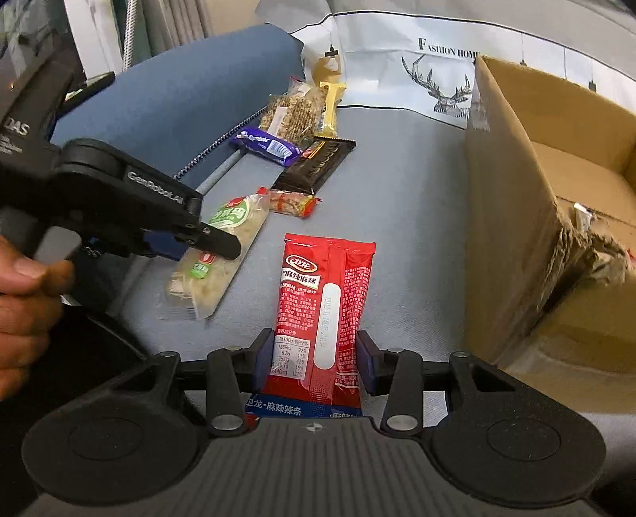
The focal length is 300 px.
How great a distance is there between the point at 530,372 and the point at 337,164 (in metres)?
0.281

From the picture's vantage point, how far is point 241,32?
394mm

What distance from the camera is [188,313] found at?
0.219 metres

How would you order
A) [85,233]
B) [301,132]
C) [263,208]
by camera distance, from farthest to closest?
[301,132] > [263,208] > [85,233]

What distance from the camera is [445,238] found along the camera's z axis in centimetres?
24.1

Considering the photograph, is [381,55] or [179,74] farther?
[381,55]

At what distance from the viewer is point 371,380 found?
95 millimetres

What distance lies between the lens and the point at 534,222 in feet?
0.292

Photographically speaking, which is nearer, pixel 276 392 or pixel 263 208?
pixel 276 392

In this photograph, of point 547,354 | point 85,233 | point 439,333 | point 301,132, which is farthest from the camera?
point 301,132

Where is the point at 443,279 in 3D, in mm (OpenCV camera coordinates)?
(99, 10, 215)

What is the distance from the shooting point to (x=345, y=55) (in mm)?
494

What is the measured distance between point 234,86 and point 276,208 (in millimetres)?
202

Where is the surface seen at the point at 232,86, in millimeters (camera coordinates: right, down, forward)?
(-109, -236, 329)

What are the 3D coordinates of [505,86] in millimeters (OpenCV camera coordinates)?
(236, -223, 262)

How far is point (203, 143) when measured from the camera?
0.318 metres

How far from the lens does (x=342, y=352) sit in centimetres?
14.0

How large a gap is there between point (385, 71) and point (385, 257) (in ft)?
1.502

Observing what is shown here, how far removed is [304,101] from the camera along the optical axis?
352 millimetres

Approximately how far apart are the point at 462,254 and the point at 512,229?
0.117 metres

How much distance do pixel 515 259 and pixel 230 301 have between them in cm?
19.3

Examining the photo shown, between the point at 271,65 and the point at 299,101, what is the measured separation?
114mm

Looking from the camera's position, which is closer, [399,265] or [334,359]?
[334,359]
